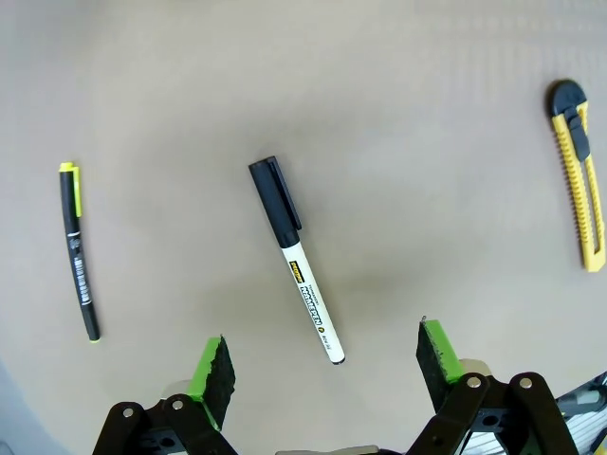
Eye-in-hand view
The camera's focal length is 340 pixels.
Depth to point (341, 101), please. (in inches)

7 inches.

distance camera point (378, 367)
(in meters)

0.22 meters.

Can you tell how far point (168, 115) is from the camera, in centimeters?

18 centimeters.

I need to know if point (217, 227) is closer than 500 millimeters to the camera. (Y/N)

Y.

